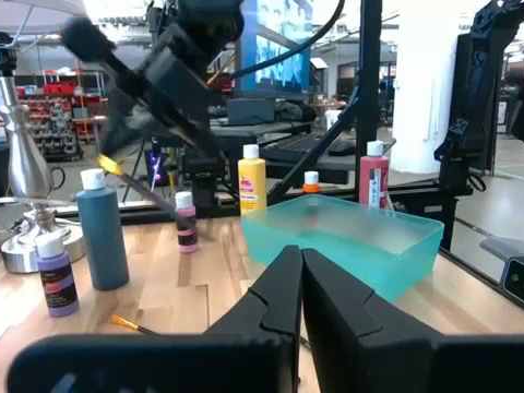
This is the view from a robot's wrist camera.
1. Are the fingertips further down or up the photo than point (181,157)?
down
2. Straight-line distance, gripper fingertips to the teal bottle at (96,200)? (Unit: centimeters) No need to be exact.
42
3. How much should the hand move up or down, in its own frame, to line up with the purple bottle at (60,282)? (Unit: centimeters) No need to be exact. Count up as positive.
-19
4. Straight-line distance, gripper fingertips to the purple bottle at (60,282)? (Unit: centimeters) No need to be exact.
42
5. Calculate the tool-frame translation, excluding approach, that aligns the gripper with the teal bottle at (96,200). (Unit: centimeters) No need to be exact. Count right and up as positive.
-23, -10
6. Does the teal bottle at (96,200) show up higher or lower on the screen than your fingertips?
higher
